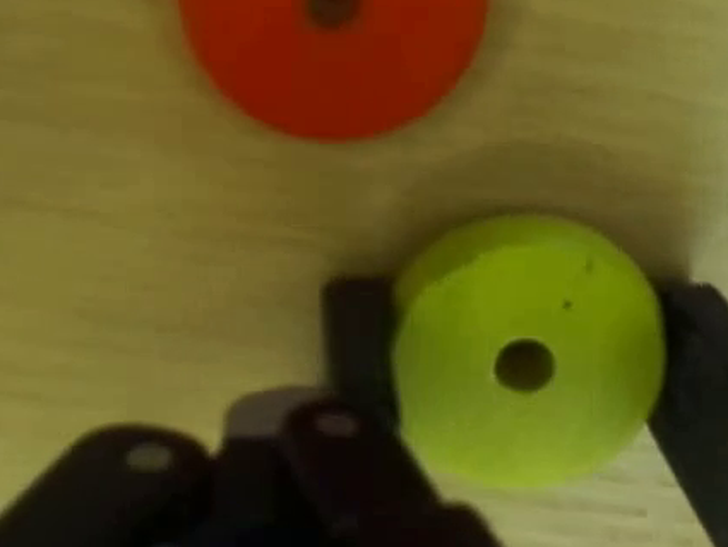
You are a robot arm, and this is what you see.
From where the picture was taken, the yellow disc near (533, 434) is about 162 millimetres away.
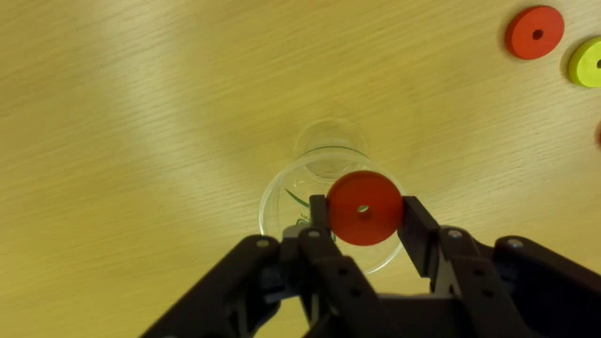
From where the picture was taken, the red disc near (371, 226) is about 163 millimetres away.
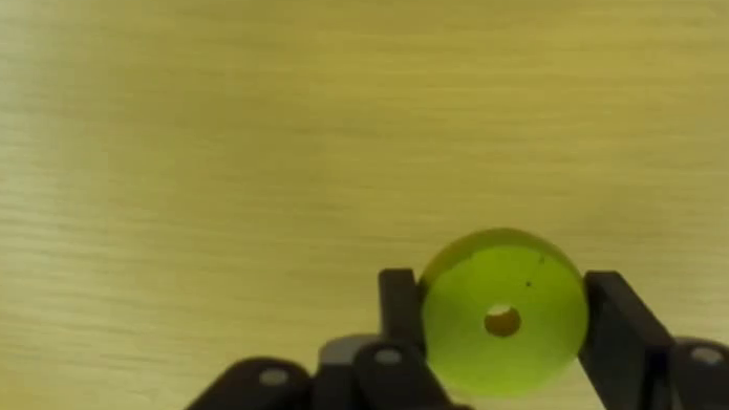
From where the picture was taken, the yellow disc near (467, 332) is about 156 millimetres away.
